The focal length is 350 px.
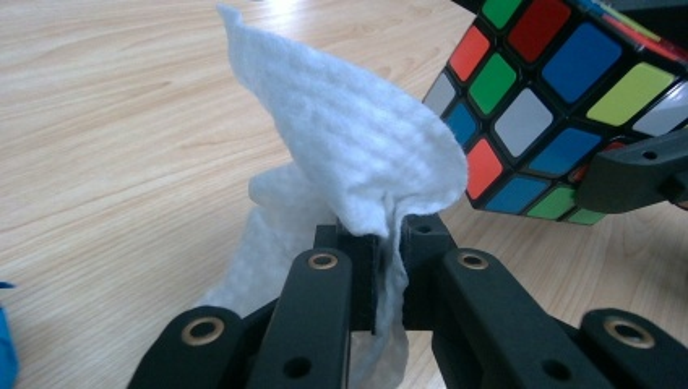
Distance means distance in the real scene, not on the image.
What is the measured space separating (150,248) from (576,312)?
0.708 feet

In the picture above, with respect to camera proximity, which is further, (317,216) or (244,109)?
(244,109)

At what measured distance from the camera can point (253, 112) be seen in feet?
0.751

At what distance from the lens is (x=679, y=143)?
0.090 meters

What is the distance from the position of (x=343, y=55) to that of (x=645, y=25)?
0.696 ft

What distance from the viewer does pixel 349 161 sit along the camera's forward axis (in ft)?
0.275

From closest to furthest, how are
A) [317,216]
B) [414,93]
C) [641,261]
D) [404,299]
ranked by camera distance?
1. [404,299]
2. [317,216]
3. [641,261]
4. [414,93]

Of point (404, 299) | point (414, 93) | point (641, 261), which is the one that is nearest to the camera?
point (404, 299)

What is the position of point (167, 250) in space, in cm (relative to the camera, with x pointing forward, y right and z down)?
(15.7, -7.8, 2.5)

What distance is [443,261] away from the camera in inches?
2.83

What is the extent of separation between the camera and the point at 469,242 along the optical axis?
0.654 feet

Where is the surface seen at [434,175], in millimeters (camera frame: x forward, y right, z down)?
(86, 23, -4)

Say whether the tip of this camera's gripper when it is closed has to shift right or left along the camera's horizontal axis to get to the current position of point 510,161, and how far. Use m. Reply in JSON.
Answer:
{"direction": "right", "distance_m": 0.037}

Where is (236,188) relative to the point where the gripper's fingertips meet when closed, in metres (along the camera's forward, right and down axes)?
(0.075, -0.067, -0.009)

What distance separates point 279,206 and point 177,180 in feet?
0.296

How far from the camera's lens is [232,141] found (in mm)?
208

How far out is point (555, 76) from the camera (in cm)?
8.8

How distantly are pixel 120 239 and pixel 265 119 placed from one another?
0.111 metres

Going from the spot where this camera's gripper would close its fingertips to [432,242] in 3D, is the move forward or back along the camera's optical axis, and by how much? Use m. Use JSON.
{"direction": "back", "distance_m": 0.034}

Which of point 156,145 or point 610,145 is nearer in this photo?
point 610,145

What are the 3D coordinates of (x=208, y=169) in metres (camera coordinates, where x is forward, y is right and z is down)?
(0.191, -0.073, -0.013)

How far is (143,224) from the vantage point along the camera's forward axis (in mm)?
162

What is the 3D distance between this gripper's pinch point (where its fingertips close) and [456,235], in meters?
0.105

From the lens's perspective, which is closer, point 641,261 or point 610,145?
point 610,145

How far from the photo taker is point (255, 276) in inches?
5.05

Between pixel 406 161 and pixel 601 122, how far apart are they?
0.050 m

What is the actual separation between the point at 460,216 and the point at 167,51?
0.232 meters
